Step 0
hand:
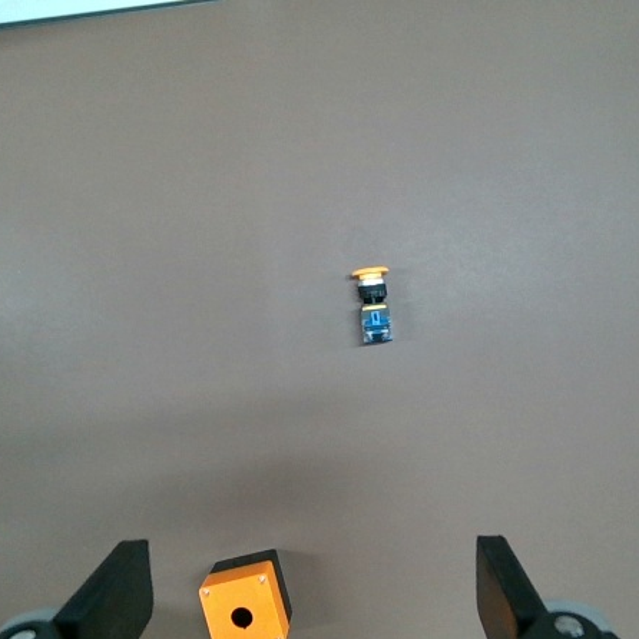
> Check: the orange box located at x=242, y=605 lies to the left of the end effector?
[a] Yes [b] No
a
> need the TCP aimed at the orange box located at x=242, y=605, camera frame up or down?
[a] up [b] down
b
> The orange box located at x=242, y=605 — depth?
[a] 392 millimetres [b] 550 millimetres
b
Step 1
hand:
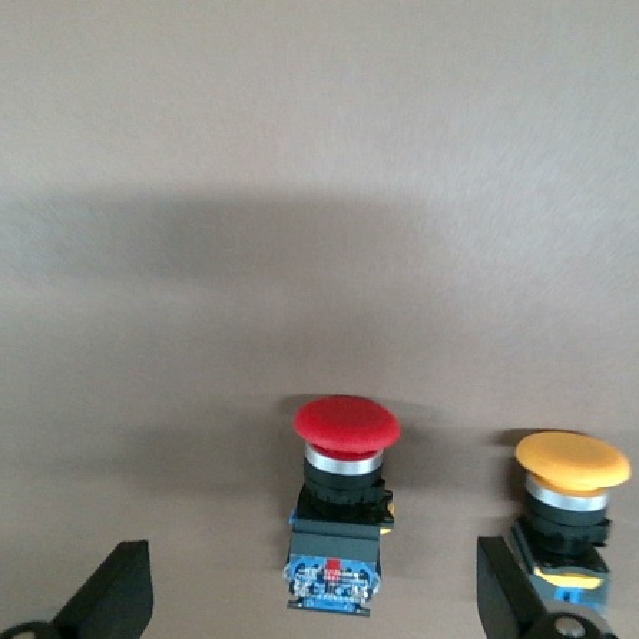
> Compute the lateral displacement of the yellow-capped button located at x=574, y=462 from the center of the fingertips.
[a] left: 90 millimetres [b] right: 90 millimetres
b
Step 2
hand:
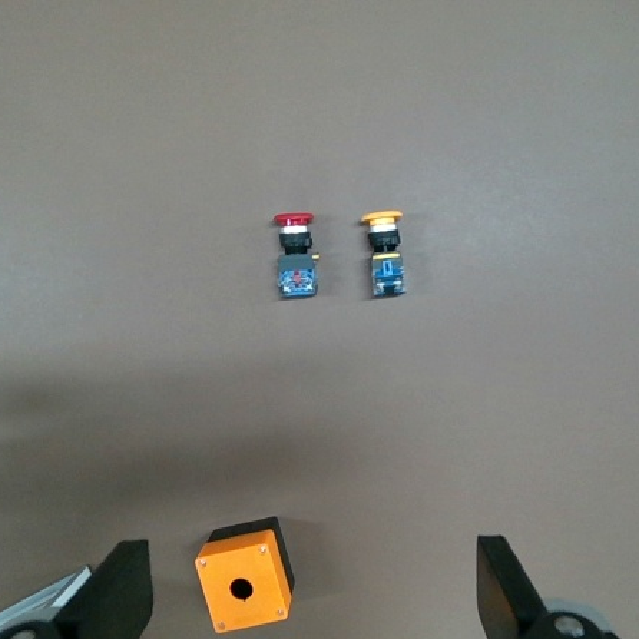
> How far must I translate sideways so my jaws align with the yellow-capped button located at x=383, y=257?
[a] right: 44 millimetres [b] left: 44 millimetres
a
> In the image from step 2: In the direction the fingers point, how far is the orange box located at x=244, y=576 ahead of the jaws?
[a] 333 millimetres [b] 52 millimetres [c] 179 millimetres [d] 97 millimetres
a
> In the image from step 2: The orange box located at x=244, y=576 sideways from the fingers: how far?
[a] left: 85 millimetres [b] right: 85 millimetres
a
